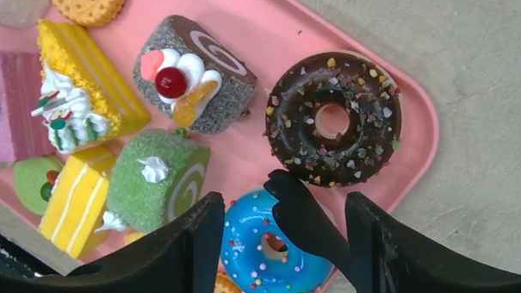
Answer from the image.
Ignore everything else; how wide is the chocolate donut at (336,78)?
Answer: 6.3cm
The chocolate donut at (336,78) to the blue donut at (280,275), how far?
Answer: 10.8cm
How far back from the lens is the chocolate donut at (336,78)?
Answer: 16.8cm
